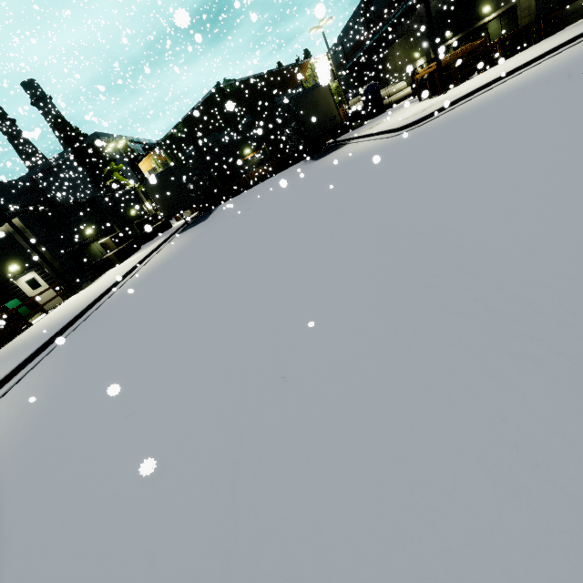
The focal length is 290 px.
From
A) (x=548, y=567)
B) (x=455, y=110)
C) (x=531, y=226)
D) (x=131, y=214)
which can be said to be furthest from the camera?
(x=131, y=214)

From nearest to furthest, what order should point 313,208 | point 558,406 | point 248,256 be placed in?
1. point 558,406
2. point 248,256
3. point 313,208

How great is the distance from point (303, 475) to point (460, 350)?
1.57m

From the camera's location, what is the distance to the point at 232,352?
158 inches

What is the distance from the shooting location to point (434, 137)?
383 inches

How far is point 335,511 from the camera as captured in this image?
5.99ft

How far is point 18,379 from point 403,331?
10.1m

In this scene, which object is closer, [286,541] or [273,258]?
[286,541]

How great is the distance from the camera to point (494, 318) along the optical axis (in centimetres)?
250

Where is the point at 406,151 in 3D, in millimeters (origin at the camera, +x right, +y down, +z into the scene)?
(3864, -4688, 9773)

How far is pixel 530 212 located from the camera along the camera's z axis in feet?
11.6

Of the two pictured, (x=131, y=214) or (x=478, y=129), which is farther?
(x=131, y=214)

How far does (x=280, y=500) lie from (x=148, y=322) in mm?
6097

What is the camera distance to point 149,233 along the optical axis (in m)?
27.0

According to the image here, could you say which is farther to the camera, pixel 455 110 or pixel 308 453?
pixel 455 110

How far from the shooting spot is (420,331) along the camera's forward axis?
277cm

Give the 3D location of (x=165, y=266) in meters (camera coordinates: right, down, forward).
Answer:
(-5.55, -1.10, 12.81)

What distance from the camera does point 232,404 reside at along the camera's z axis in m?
3.11

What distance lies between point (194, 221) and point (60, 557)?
84.3ft

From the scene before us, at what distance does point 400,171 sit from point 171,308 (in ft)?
23.0

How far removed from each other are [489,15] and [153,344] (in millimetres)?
29086

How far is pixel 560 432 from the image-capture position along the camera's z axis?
5.37 ft

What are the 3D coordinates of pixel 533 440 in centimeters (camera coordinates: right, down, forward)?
(138, 85, 166)
